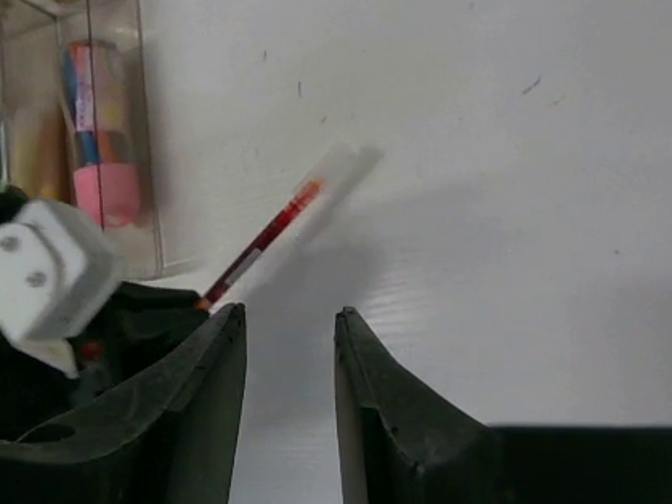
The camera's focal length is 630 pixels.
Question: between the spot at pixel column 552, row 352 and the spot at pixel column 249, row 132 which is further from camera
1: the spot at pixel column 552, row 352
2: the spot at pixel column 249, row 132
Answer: 2

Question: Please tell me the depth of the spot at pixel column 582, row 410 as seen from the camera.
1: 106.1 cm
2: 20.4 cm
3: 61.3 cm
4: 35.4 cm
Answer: 4

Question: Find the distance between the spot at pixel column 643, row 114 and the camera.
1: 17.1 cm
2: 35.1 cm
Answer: 2

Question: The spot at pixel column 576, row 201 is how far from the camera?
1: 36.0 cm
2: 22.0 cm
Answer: 1

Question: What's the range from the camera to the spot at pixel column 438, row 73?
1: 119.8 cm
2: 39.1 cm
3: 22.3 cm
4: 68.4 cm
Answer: 2

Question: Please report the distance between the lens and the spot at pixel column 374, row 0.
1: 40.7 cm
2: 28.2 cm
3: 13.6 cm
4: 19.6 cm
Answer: 1

